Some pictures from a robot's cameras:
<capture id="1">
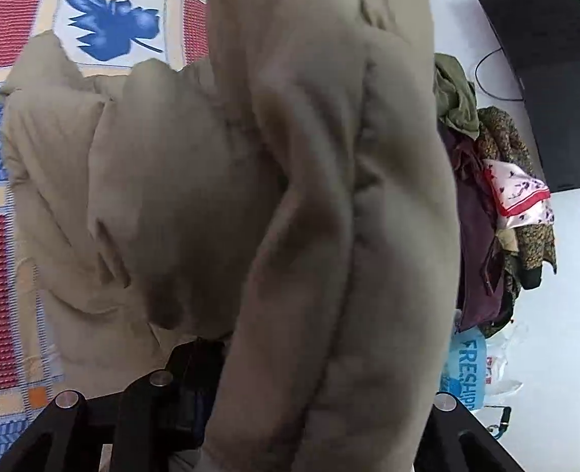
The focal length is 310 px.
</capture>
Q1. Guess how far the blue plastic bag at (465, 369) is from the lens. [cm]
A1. Depth: 77.1 cm.

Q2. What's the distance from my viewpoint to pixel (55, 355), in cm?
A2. 19.5 cm or so.

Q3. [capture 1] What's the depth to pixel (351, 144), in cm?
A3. Roughly 6.2 cm.

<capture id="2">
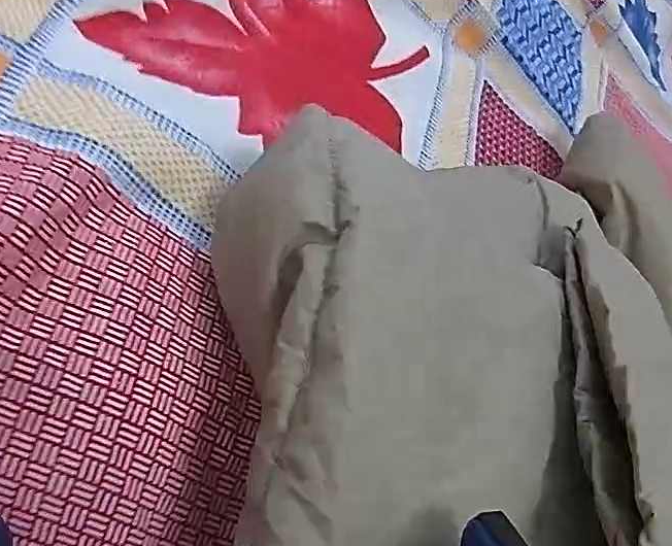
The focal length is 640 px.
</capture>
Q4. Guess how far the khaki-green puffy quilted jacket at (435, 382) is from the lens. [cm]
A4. The depth is 14.9 cm.

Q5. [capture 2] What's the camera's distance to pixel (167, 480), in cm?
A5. Maybe 13.7 cm.

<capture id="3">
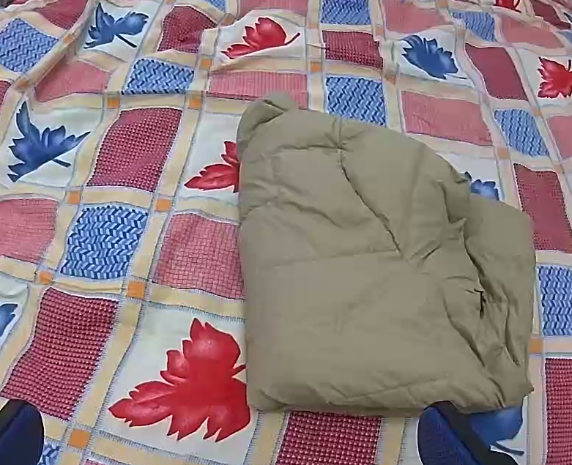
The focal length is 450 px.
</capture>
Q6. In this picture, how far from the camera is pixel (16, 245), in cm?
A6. The depth is 47.6 cm.

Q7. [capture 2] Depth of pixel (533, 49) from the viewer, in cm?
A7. Approximately 35.4 cm.

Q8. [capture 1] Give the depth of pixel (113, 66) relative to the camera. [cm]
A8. Maybe 26.7 cm.

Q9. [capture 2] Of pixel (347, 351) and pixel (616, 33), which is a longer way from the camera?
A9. Pixel (616, 33) is the farther one.

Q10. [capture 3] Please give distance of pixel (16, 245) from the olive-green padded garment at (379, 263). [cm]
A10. Estimated: 41.4 cm.

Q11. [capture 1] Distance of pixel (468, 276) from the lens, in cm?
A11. 58.3 cm or so.

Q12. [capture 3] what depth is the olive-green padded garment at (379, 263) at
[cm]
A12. 39.5 cm.

